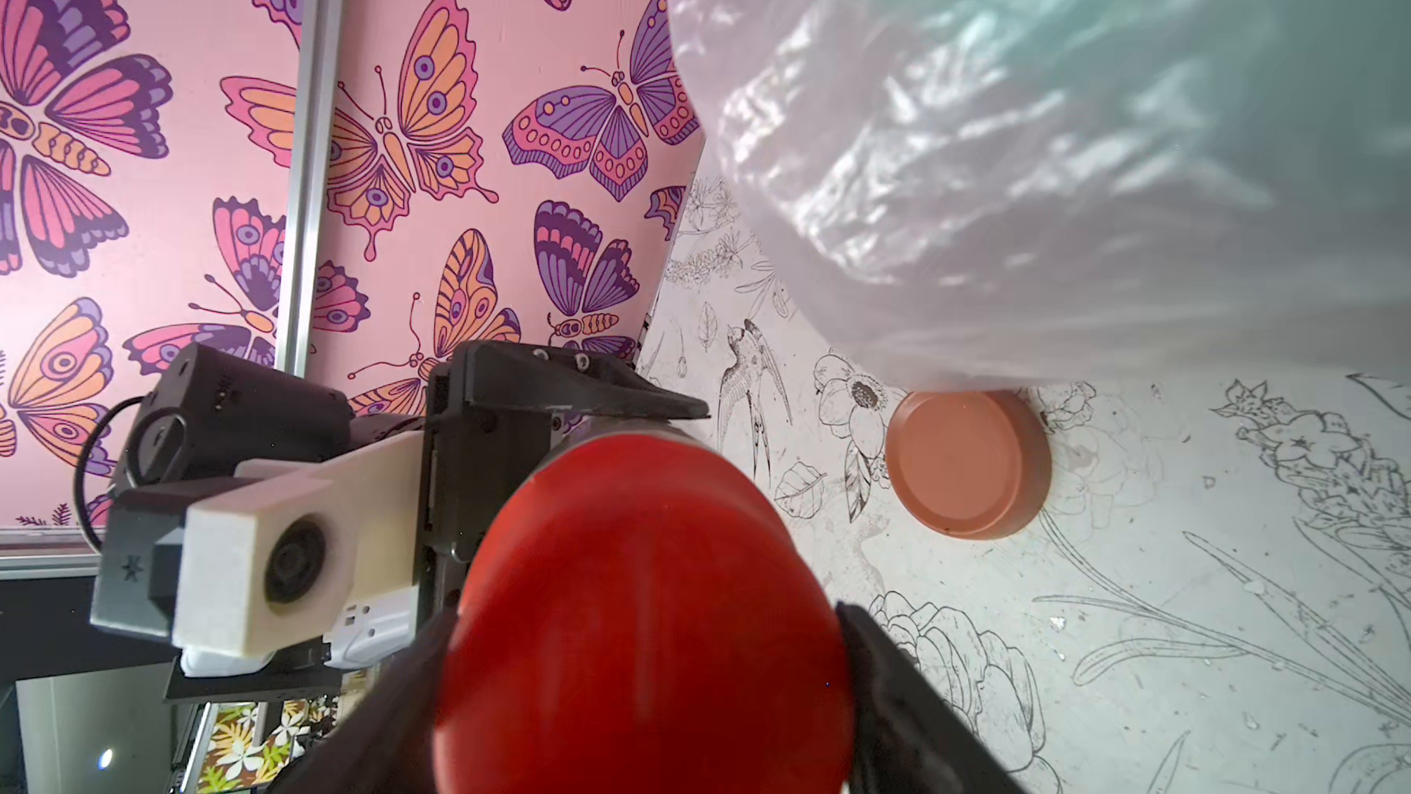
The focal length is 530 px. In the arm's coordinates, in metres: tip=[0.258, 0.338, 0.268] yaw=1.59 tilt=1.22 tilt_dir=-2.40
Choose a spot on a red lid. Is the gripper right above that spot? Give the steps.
Red lid: at (641, 630)
Spot straight below the gripper: (1219, 585)
Error right in the image ≈ 0.024 m (measured in the arm's xy plane; from this camera angle, the point appears left of the landing spot)
Error up in the image ≈ 0.006 m (measured in the arm's xy plane; from this camera angle, the point appears below the landing spot)
Image right, in the arm's axes = (cos(yaw), sin(yaw)) = (cos(1.59), sin(1.59)) = (-0.019, 1.000)
Image up, in the arm's axes = (-sin(yaw), cos(yaw)) = (-1.000, -0.019)
Move = error right × image right + error up × image up = 0.024 × (-0.019, 1.000) + 0.006 × (-1.000, -0.019) = (-0.006, 0.024) m
Goal = tip + move = (0.258, 0.338) + (-0.006, 0.024) = (0.252, 0.362) m
Distance to move = √((-0.006)² + 0.024²) = 0.025 m
Lined up (within 0.02 m)? 0.025 ≥ 0.02, so no
